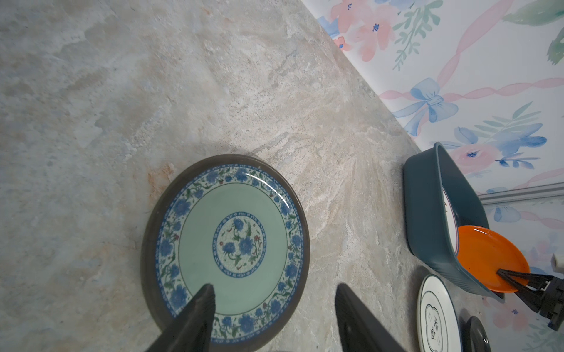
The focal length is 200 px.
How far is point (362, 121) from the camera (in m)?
0.39
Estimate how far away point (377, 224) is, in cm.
33.4
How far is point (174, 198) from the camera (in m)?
0.15
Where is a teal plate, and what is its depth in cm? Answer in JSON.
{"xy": [226, 233], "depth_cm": 17.6}
